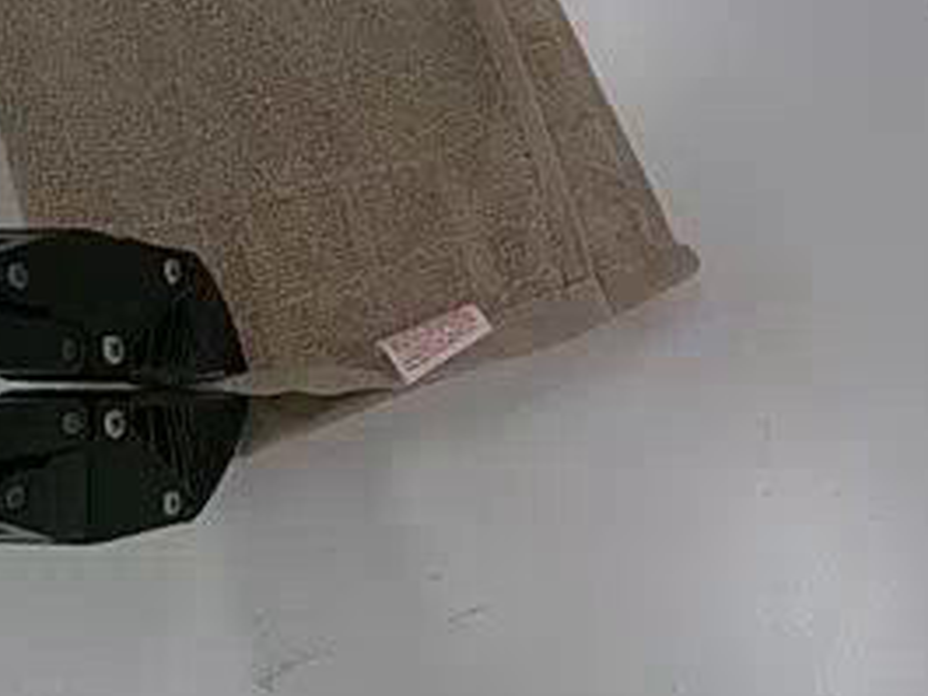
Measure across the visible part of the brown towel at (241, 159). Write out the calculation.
Physical size: about 17.0 cm
Opposite edges: (55, 222), (580, 47)
Size in pixels = sqrt((580 - 55)^2 + (222 - 47)^2) = 553 px
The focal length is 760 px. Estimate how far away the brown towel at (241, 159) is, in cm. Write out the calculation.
Depth = focal length * physical size / size in pixels = 760 * 17.0 / 553 = 23.4 cm
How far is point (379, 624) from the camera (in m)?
0.205
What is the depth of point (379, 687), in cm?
20.1
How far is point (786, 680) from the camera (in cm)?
22.9
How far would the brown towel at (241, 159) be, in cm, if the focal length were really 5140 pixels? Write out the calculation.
Depth = focal length * physical size / size in pixels = 5140 * 17.0 / 553 = 158.0 cm
